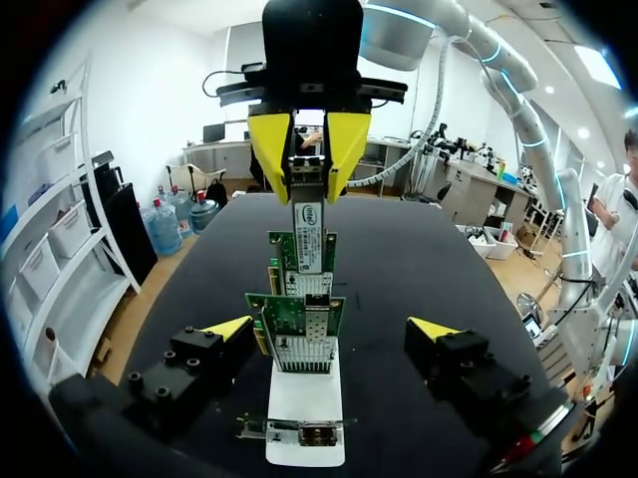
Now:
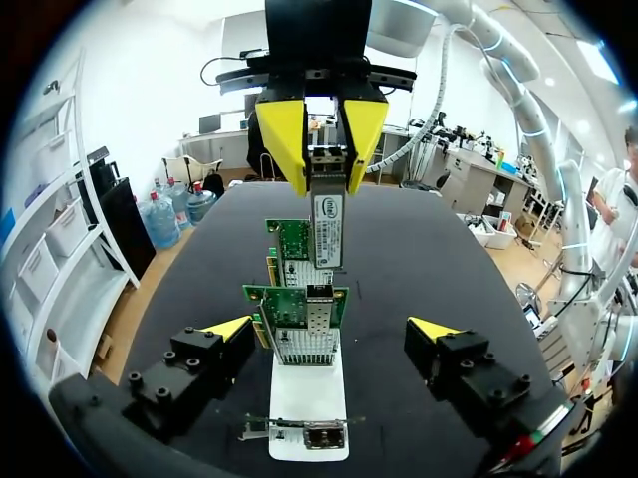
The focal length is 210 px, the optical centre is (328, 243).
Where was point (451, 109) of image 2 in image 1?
[450, 120]
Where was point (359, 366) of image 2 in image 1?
[356, 374]
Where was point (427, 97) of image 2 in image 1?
[426, 109]
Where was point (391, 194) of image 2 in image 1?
[391, 206]
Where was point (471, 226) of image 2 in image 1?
[471, 238]
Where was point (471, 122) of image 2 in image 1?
[471, 134]
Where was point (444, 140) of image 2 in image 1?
[445, 152]
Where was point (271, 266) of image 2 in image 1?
[272, 276]
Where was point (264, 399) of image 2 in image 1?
[263, 403]
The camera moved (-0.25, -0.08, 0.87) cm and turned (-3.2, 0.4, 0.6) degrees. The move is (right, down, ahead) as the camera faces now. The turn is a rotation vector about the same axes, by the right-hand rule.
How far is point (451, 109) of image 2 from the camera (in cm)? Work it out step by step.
Match in image 1: (450, 120)
Lens distortion: too large to triangulate
Depth by eye ≈ 210.9 cm
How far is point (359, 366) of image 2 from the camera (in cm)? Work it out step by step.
Match in image 1: (356, 374)
Lens distortion: too large to triangulate
Depth by eye ≈ 21.7 cm
